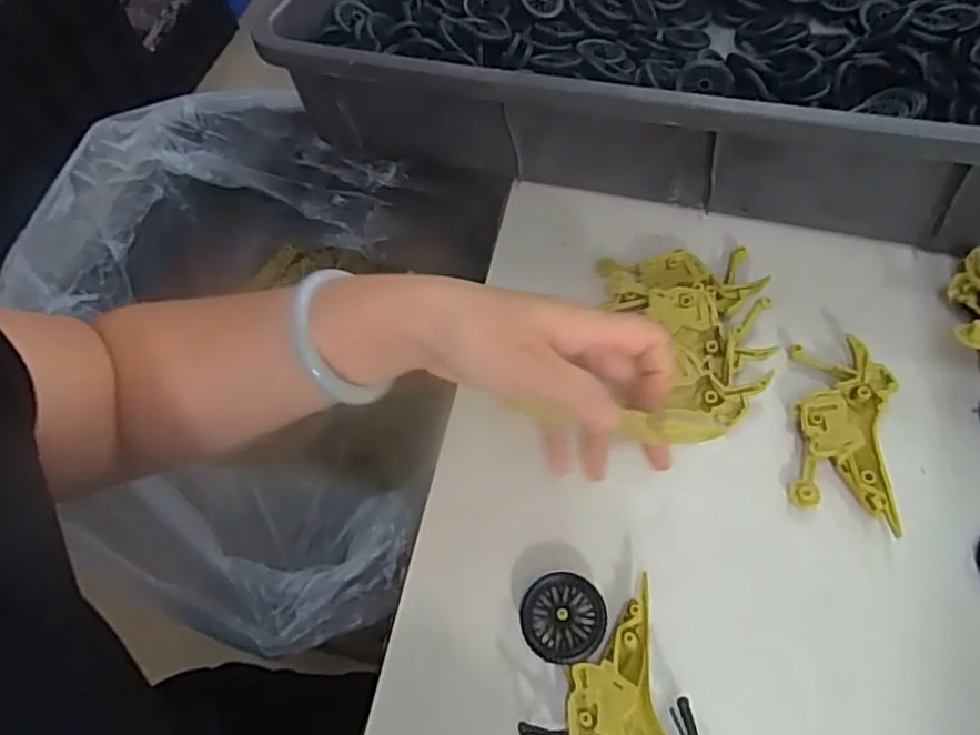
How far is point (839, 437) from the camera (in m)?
0.344
